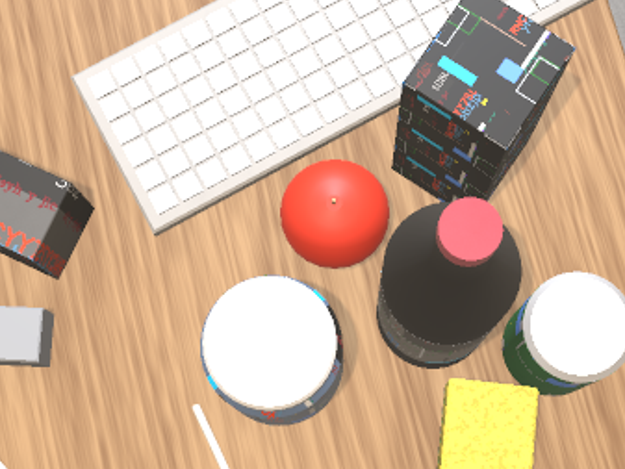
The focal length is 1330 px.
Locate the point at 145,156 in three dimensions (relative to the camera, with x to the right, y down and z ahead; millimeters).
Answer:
(-116, -54, 924)

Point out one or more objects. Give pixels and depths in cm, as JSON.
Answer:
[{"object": "cube", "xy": [19, 336], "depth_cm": 88.3}, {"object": "keyboard", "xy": [321, 39], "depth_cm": 93.9}, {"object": "bottle", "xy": [446, 282], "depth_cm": 68.1}]

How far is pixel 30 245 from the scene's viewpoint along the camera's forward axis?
85.0cm

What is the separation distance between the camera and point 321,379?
0.79 metres

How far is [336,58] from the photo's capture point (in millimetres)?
933

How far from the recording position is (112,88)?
93.4 cm

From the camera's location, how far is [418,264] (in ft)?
2.27

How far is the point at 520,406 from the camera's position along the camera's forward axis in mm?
861

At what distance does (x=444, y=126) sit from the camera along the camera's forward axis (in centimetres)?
76.2

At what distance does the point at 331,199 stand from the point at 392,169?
0.09 m

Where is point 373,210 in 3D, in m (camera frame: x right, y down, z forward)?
(0.040, -0.016, 0.869)

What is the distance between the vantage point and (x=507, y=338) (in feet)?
2.87
